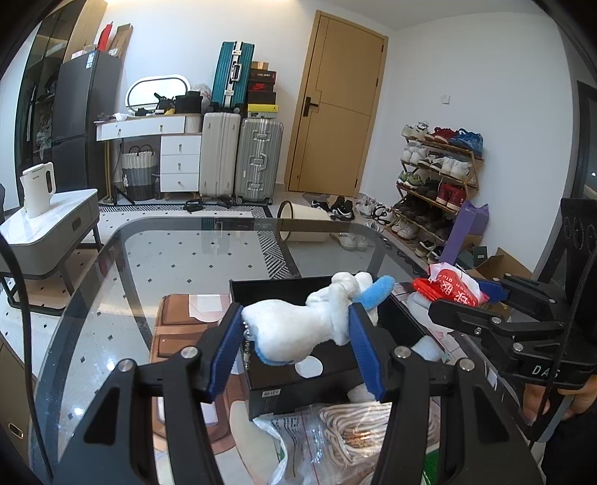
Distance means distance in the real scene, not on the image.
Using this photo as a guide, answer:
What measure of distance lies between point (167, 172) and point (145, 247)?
155.9 centimetres

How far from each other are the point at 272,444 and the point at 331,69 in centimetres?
269.6

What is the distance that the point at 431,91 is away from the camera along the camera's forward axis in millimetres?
1450

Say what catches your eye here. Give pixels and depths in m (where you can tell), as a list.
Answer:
- shoe rack (437,178)
- white plush toy (298,332): 0.104 m
- open black box (277,291): 0.239 m
- glass table (179,253)

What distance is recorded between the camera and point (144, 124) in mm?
1302

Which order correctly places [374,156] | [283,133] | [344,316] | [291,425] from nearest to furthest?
[344,316] → [291,425] → [283,133] → [374,156]

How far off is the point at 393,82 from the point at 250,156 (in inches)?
70.62

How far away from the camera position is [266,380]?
0.199 m

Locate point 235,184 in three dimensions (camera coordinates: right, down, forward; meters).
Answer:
(-0.528, -0.534, 1.836)

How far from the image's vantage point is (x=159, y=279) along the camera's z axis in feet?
1.016

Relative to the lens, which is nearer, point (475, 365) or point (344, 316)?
point (475, 365)

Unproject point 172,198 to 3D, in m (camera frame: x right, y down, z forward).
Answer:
(-1.086, -0.432, 1.745)

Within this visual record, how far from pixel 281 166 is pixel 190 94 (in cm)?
121.7

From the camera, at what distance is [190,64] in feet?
4.702

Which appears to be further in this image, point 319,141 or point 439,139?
point 319,141

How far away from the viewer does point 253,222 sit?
1.813 feet

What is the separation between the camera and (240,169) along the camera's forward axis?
5.740ft

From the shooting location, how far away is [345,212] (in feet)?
6.247
